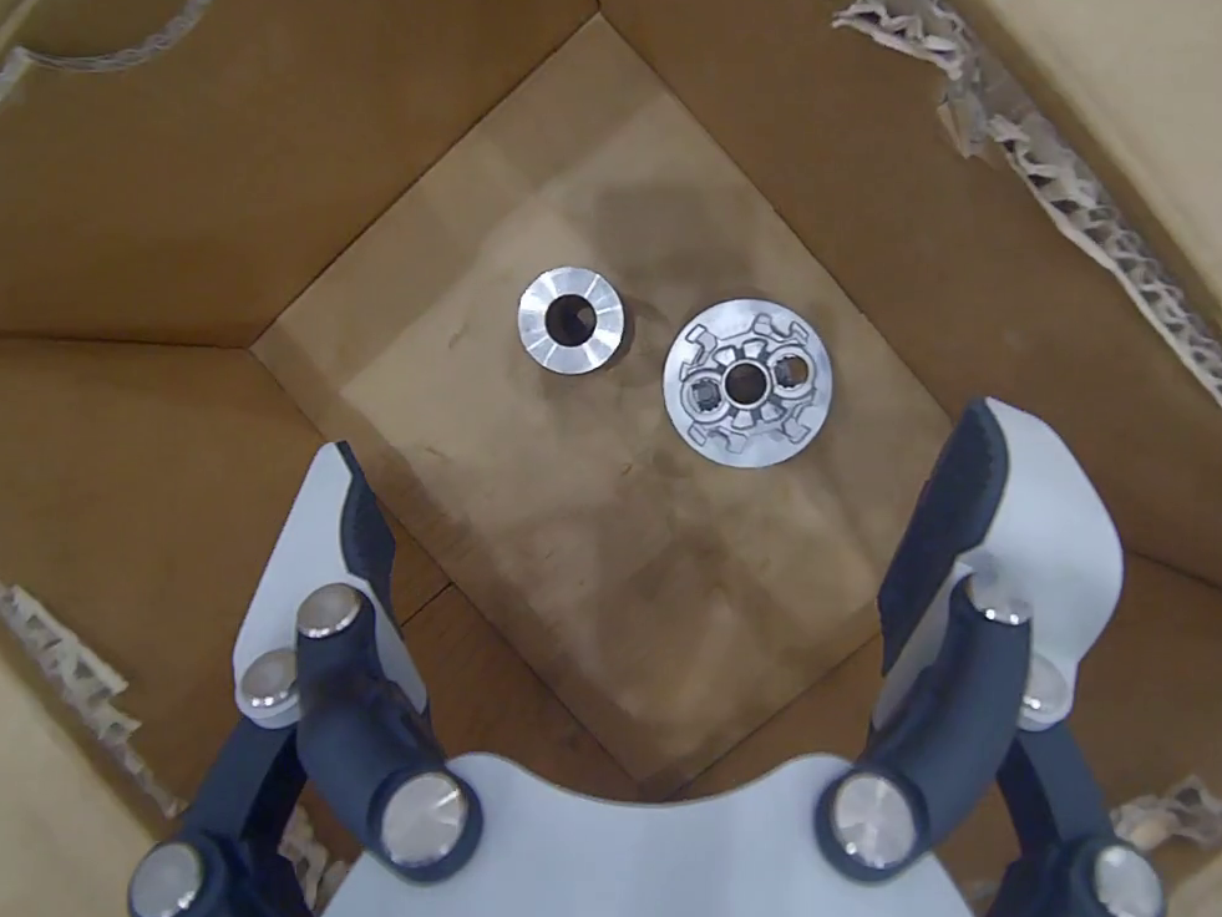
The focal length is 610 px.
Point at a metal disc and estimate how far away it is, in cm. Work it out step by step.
Location: (748, 375)
Endpoints: (663, 383), (831, 383)
Size in the image = 831 - 663 = 168 px
Actual size ~ 6.1 cm
Depth = focal length * actual size / size in the image = 610 * 6.1 / 168 = 22.1 cm
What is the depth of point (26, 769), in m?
0.12
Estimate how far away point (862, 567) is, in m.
0.27
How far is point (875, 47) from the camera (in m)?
0.12
